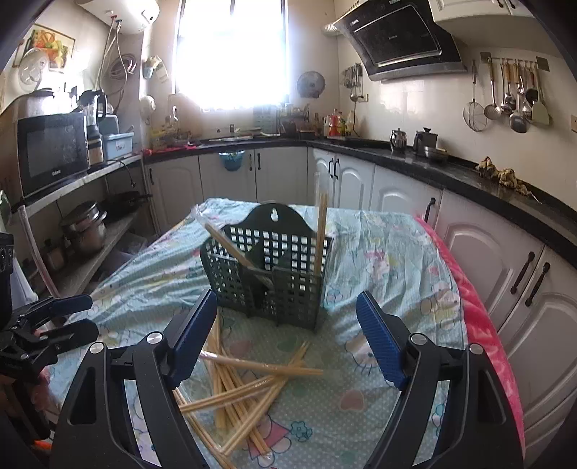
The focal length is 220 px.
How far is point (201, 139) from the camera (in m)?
1.83
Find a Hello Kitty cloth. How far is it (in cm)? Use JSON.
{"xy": [329, 420], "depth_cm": 18.0}
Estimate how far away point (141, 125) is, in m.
1.39
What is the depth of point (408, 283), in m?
0.38
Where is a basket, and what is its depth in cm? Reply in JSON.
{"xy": [275, 238], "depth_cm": 33.6}
